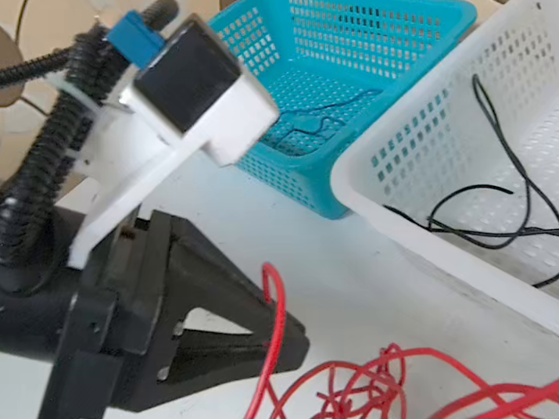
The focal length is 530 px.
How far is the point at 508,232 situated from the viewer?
1.421ft

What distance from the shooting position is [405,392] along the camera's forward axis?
0.381m

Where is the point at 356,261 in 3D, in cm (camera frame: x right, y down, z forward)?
(7.0, 4.1, 47.5)

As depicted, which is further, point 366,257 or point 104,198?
point 366,257

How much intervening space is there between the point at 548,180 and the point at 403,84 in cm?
14.9

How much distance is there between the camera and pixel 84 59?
0.180 metres

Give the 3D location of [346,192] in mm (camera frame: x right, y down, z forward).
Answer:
(50, -13, 381)

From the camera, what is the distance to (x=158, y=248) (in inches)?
8.24

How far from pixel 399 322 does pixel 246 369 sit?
0.702 ft

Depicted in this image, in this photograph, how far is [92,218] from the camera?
0.193 meters

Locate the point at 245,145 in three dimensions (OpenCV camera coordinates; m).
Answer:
(-0.012, -0.023, 0.190)

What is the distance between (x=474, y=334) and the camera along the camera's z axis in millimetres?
392

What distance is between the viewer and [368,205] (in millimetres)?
365

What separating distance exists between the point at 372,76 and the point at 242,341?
0.479 meters

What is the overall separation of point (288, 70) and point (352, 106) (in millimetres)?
149

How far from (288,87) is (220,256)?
512 millimetres

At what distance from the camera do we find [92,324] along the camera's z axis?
175mm

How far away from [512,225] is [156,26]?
1.156 ft

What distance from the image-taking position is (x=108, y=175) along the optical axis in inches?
7.90
